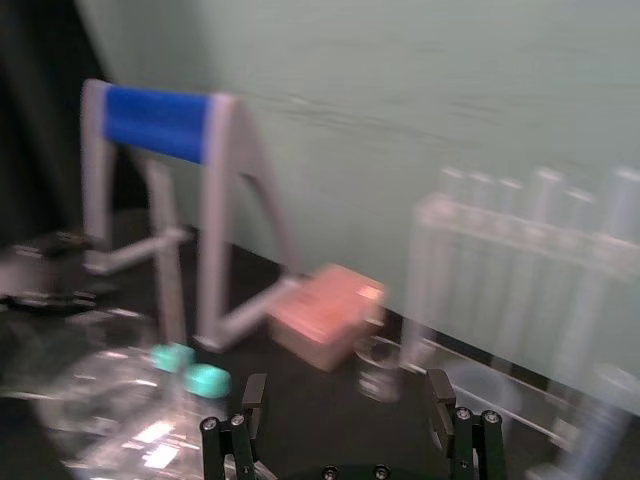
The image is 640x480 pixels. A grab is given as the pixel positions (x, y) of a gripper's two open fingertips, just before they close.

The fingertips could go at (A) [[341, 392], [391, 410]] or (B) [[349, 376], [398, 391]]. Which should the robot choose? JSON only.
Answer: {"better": "B", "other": "misses"}

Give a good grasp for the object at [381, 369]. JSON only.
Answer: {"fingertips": [[357, 349], [401, 400]]}

